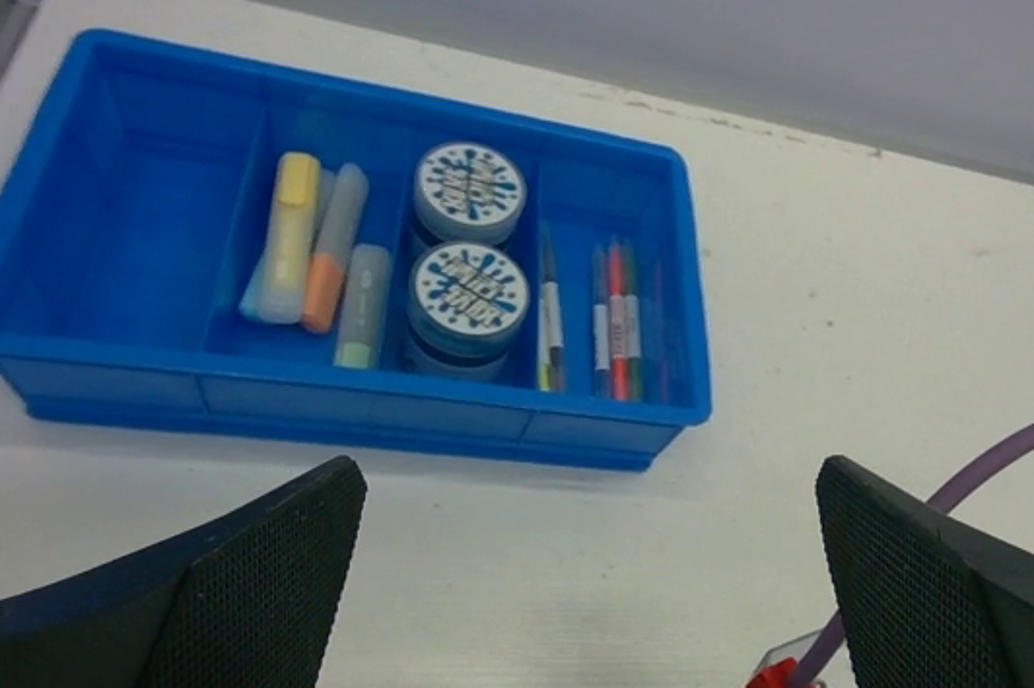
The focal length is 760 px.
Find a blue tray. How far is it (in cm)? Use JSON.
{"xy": [129, 222], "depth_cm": 43.7}
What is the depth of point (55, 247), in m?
0.374
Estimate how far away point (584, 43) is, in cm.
63.4
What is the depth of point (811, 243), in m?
0.613
